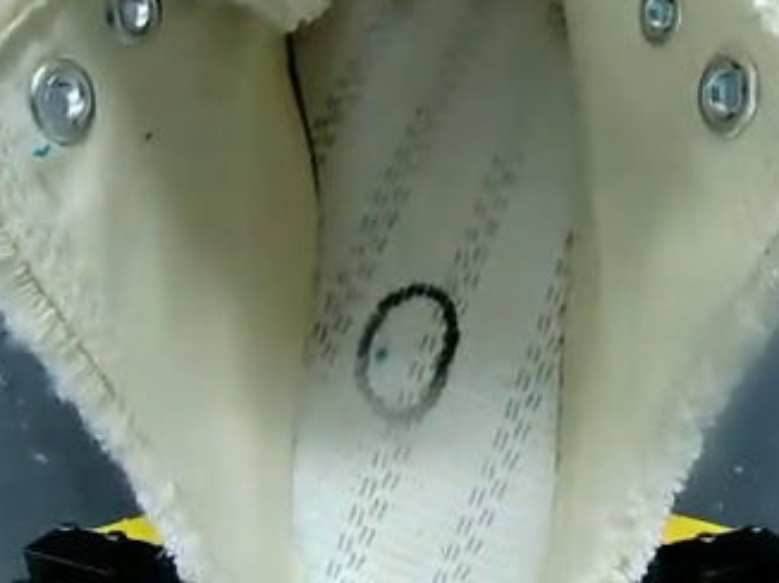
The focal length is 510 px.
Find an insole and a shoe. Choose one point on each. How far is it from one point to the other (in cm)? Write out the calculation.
Insole: pixel (438, 77), depth ≈ 12.7 cm
Shoe: pixel (400, 161), depth ≈ 12.4 cm
Difference in the image plane ≈ 2.8 cm
Depth difference = 12.7 - 12.4 = 0.3 cm
Total distance = sqrt(difference in the image plane^2 + depth difference^2) = sqrt(2.8^2 + 0.3^2) = 2.8 cm
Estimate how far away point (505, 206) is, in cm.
12.3
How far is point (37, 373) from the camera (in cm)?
12.5
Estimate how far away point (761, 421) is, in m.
0.126
